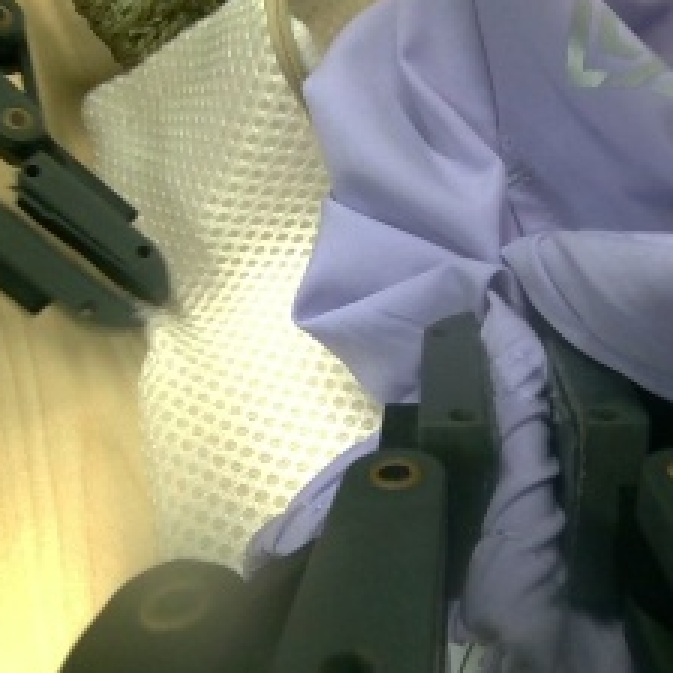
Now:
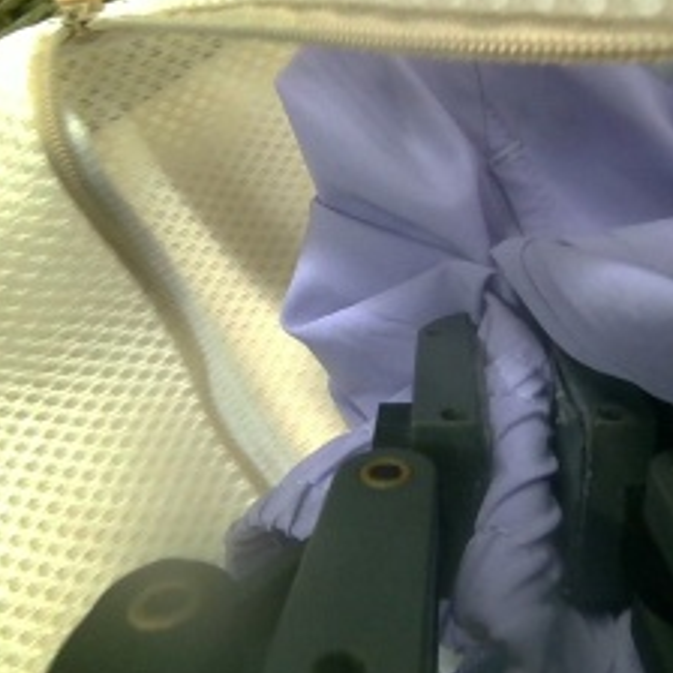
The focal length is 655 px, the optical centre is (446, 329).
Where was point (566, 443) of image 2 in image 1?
on the gripper
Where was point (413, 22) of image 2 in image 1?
out of view
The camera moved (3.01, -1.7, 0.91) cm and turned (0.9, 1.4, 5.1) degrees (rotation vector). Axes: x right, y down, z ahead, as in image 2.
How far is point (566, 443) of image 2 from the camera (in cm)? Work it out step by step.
Match in image 1: it moves with the camera, so can't triangulate
Depth by eye: about 8.3 cm
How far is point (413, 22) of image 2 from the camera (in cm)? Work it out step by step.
Match in image 1: out of view, so can't triangulate
Depth by eye: about 8.0 cm
